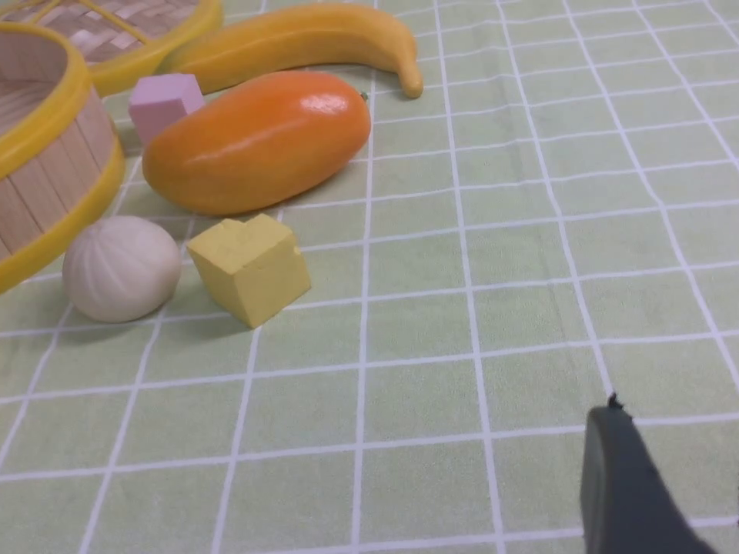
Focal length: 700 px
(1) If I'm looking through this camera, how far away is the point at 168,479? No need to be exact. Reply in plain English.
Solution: The point at 168,479 is at a depth of 10 inches.
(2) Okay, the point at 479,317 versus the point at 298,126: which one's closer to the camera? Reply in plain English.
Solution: From the camera's viewpoint, the closer of the point at 479,317 and the point at 298,126 is the point at 479,317.
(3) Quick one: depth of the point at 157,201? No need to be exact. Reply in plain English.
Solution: Along the camera's viewing axis, the point at 157,201 is 16 inches out.
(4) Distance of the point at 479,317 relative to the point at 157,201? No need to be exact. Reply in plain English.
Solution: distance from the point at 157,201 to the point at 479,317 is roughly 8 inches
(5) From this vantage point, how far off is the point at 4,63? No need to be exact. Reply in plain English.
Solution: The depth of the point at 4,63 is 19 inches.
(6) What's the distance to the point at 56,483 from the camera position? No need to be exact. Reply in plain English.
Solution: Measured from the camera, the point at 56,483 is 11 inches away.
